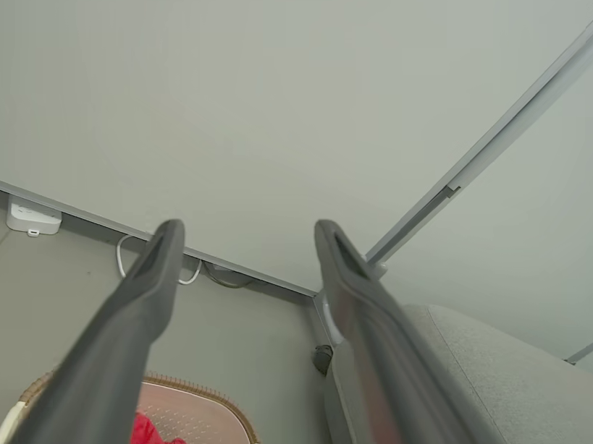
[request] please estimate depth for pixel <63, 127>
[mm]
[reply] 561 mm
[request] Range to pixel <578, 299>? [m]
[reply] 1.240 m
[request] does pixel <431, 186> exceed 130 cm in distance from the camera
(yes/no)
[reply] No
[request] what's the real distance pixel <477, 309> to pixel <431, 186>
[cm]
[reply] 56.4 cm
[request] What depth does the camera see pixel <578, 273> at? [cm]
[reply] 114.5 cm
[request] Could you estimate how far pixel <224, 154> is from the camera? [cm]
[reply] 66.1 cm
